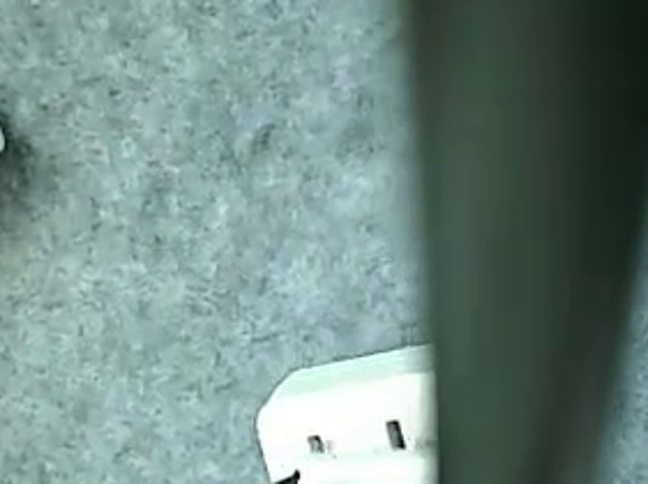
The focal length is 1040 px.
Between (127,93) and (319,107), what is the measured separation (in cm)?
3.2

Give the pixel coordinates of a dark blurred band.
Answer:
[538, 213]

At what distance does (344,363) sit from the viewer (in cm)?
16.6

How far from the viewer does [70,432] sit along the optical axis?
0.601ft

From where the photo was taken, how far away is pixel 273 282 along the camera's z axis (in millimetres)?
171

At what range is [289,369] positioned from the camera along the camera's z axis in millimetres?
173

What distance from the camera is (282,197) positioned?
169 mm

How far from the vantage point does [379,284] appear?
167 millimetres

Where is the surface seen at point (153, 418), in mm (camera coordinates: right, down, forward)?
(-29, 30, 179)

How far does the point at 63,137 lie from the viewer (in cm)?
17.7

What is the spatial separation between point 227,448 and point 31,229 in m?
0.05

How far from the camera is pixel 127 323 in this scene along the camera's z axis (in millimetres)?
178

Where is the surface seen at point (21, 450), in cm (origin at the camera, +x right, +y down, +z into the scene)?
(-5.4, 3.7, 18.6)

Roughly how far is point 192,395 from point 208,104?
0.05 m

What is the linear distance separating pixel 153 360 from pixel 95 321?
1.2 cm
